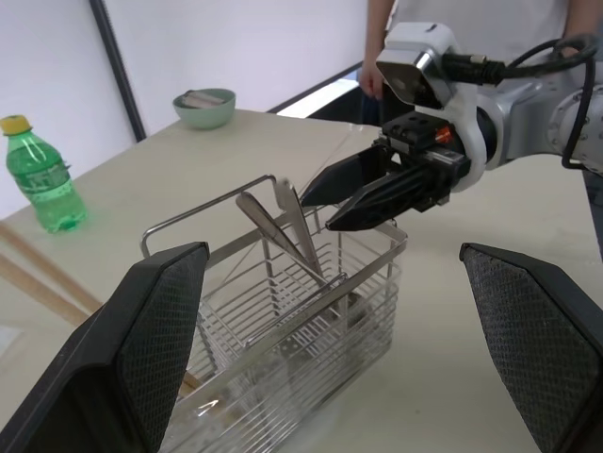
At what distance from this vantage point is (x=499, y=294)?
8.4 cm

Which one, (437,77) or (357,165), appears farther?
(357,165)

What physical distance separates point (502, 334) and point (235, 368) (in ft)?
0.451

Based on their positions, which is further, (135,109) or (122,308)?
(135,109)

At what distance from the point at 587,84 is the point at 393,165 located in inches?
5.01

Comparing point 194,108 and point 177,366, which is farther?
point 194,108

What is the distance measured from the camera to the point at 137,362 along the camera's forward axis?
0.062 m

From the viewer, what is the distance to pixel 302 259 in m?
0.263

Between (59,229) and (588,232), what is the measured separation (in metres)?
0.693

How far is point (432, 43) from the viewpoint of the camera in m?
0.207

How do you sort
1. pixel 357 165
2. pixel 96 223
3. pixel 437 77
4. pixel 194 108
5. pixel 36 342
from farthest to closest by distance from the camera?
1. pixel 194 108
2. pixel 96 223
3. pixel 36 342
4. pixel 357 165
5. pixel 437 77

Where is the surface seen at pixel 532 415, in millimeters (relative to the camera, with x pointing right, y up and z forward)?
(46, -36, 72)

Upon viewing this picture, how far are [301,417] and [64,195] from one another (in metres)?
0.433

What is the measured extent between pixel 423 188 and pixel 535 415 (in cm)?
18.4

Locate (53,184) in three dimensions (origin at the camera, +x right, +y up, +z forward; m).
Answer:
(-0.323, 0.060, 0.488)

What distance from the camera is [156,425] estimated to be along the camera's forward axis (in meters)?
0.067

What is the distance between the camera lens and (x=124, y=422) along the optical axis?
0.061 m

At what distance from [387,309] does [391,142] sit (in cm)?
12.6

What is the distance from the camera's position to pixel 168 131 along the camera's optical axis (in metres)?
0.775

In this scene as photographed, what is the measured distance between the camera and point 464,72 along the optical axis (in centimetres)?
20.9

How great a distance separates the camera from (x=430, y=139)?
9.46 inches

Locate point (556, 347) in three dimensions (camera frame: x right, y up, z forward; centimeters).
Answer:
(4.5, -2.1, 6.5)

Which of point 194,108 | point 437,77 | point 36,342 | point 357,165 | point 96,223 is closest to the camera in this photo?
point 437,77
